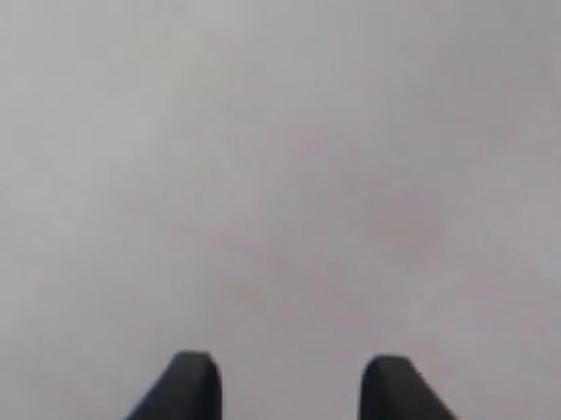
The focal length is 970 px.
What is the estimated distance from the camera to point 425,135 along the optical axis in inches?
10.71

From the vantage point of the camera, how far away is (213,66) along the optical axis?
0.257m

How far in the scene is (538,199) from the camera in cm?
28.2

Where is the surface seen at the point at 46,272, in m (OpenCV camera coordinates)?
(-0.061, 0.016, 0.254)

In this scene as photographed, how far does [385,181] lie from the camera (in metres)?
0.271

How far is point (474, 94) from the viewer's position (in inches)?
10.78

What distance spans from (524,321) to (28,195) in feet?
0.472

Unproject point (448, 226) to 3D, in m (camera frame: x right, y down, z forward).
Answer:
(0.047, 0.005, 0.277)

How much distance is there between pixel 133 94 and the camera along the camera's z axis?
0.833 ft

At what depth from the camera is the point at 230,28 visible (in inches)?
10.13

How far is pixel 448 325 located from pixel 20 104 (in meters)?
0.133

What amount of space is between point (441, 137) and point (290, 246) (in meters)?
0.052

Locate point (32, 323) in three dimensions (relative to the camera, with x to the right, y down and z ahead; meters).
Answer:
(-0.065, 0.030, 0.255)

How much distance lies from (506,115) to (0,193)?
0.140 meters

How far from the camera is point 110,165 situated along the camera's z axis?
25.5 cm

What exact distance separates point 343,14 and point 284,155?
1.63 inches

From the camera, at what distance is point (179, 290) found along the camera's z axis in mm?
262

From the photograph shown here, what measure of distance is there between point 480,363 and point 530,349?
0.051 ft
